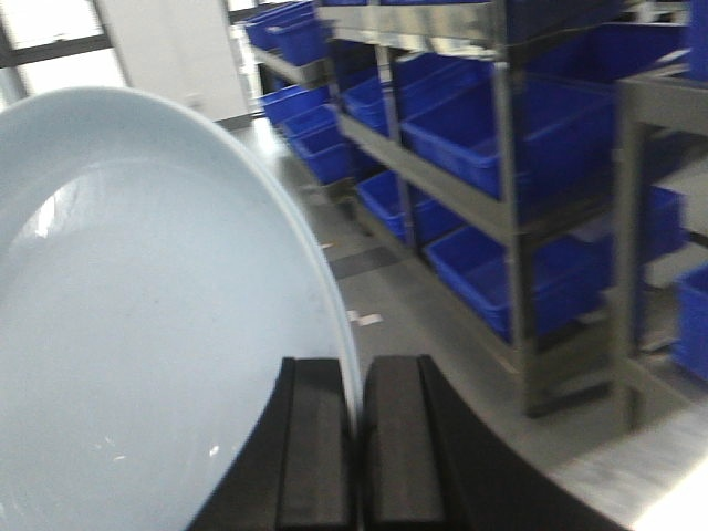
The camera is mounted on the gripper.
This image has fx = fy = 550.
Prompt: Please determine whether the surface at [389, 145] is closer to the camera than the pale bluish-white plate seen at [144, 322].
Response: No

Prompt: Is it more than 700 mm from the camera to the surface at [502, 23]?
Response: Yes

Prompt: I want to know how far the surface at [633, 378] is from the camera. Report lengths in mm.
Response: 1015

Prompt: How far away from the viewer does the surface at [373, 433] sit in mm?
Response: 92

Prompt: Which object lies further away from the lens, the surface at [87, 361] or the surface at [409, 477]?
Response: surface at [87, 361]

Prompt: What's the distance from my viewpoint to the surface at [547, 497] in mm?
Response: 69

